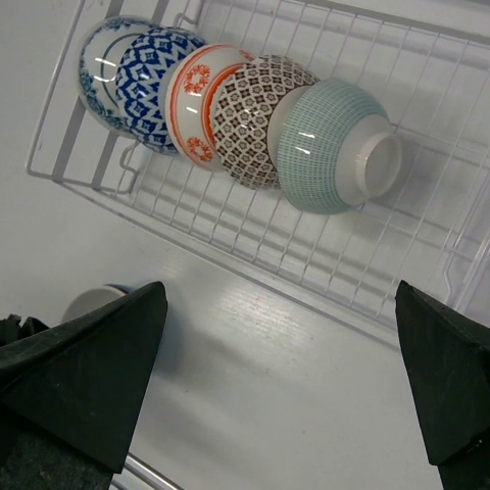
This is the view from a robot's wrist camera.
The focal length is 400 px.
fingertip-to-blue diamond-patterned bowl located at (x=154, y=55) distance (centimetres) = 28
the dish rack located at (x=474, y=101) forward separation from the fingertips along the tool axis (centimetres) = 27
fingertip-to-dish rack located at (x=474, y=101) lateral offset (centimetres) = 18 to the right
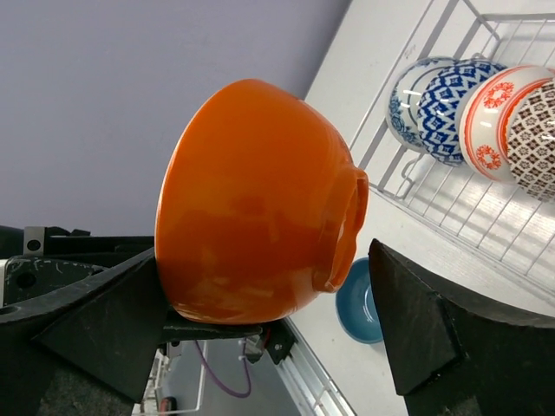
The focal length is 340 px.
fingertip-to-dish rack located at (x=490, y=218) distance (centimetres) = 37
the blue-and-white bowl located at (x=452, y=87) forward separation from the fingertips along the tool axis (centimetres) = 23
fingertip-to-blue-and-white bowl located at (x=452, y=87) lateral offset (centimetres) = 17 to the right
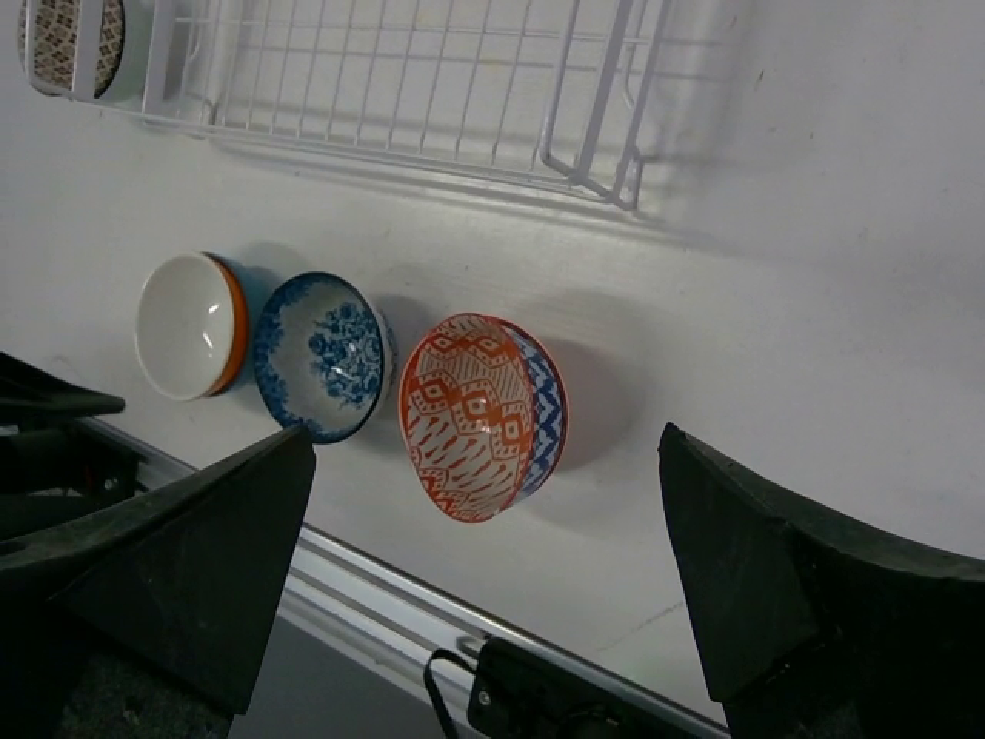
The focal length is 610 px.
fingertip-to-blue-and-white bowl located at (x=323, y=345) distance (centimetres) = 34
